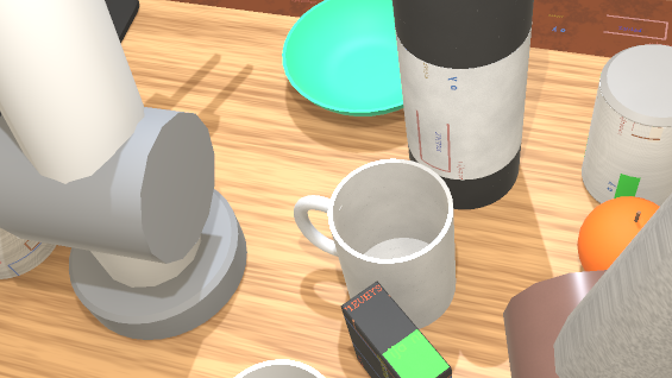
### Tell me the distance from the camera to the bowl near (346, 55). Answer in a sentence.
The bowl near (346, 55) appears at a camera distance of 27.7 in.

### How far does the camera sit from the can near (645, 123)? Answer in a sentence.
The depth at the can near (645, 123) is 19.1 in.

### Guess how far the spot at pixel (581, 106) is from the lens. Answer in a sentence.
The depth of the spot at pixel (581, 106) is 25.1 in.

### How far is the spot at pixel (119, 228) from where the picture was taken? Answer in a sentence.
The camera sees the spot at pixel (119, 228) at a depth of 18.2 in.

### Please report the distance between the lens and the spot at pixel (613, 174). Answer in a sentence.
The spot at pixel (613, 174) is at a depth of 21.2 in.

